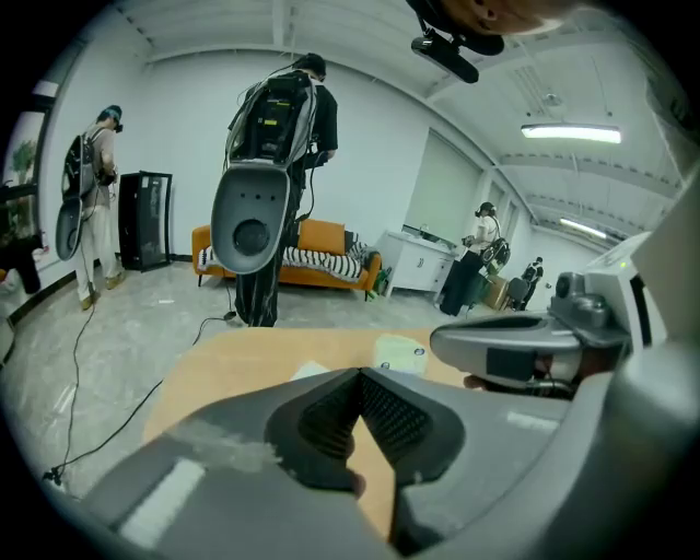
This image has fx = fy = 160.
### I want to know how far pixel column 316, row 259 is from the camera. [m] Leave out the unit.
1.41

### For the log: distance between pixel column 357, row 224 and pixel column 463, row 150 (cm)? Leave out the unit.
220

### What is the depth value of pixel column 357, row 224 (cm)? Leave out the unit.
197

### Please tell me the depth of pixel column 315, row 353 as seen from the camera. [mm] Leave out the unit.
403

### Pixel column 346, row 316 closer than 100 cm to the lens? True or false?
False.

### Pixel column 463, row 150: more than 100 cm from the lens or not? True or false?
True.

